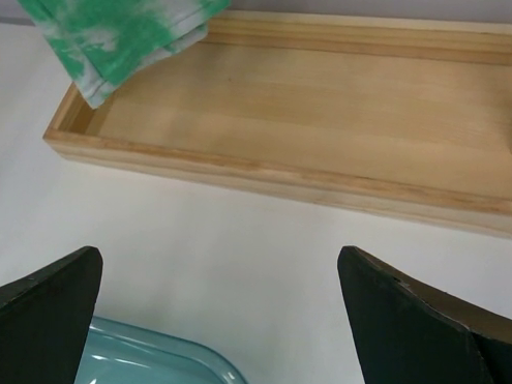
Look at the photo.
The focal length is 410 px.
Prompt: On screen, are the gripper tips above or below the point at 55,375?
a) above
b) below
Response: a)

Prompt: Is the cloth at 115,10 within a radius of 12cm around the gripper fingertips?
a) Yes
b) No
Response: b)

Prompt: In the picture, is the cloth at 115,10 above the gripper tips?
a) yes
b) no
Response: a)

